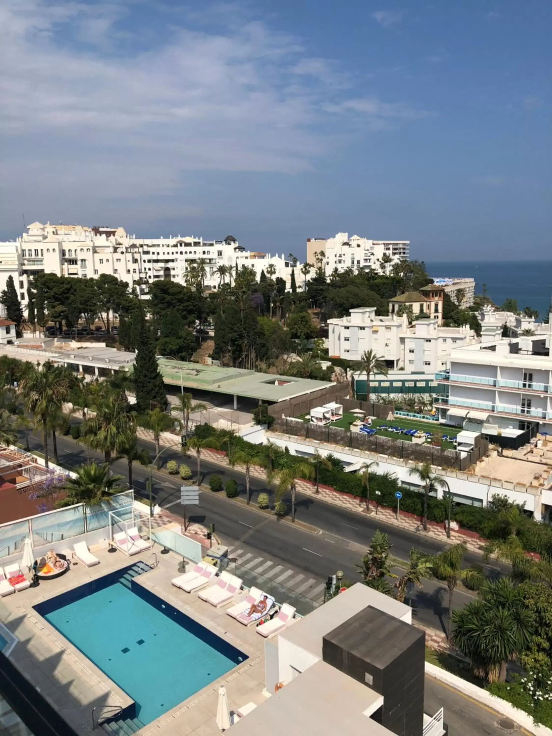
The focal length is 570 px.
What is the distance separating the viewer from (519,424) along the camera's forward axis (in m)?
46.0

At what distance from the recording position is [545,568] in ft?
72.5

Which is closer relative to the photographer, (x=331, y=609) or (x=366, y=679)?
(x=366, y=679)

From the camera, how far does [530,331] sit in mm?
70688

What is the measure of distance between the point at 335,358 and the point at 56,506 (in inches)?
2061

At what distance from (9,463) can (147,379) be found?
67.0 ft

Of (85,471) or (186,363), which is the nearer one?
(85,471)

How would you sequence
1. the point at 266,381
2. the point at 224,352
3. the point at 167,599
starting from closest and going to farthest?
the point at 167,599
the point at 266,381
the point at 224,352

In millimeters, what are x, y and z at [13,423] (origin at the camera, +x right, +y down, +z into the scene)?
(-19834, 4215, 43281)

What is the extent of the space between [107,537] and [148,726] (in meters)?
13.1

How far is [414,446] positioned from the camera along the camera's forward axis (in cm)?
3962

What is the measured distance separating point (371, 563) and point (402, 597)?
5.87 feet

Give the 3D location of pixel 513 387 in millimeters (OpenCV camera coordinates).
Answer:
(19226, 1601, 46469)

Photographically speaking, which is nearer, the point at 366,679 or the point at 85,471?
the point at 366,679

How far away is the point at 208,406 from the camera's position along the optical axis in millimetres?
57188

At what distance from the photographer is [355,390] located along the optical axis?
65.2 metres

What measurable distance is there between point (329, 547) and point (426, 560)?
9.98m

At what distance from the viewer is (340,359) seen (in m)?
78.1

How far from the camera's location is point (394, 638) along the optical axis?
47.4 ft

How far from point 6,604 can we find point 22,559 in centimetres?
278

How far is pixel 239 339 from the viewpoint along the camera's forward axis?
73938mm

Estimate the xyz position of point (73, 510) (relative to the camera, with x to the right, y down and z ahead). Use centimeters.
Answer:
(-999, 704, 2834)

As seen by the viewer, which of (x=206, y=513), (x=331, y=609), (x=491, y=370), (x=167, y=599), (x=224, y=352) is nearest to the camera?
(x=331, y=609)
